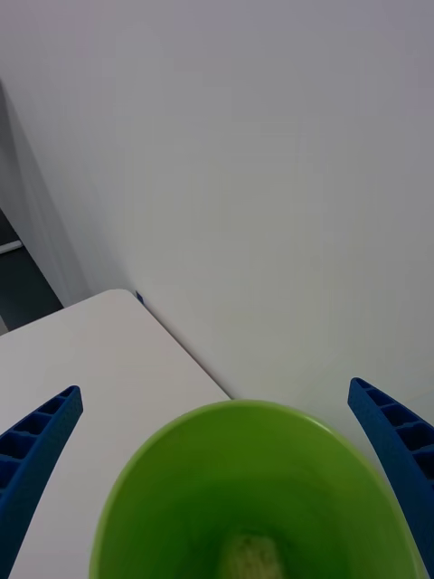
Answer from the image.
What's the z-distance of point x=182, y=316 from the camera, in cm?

55.8

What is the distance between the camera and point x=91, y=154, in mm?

599

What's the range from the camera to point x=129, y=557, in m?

0.208

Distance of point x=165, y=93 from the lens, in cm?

35.9

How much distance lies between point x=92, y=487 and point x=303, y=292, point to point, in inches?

13.1

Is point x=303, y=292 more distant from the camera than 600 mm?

No

